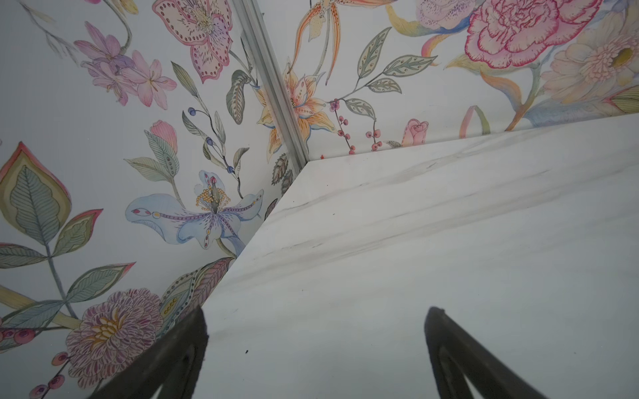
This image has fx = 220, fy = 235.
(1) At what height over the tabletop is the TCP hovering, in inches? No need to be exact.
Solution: 4
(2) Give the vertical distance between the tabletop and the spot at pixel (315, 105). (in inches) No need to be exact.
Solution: 4
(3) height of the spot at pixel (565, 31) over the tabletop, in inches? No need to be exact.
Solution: 5
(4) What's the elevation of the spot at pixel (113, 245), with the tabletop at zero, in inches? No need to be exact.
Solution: 4
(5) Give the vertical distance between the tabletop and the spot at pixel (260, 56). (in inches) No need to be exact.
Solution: 9
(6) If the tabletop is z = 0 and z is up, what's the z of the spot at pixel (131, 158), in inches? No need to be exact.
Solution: 6
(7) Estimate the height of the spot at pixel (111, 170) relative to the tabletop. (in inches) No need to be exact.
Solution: 6
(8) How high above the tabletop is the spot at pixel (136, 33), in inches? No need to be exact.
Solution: 11
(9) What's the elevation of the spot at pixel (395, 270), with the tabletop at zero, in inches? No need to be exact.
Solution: 0
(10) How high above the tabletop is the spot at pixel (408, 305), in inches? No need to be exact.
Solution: 0
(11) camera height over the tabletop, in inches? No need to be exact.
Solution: 8
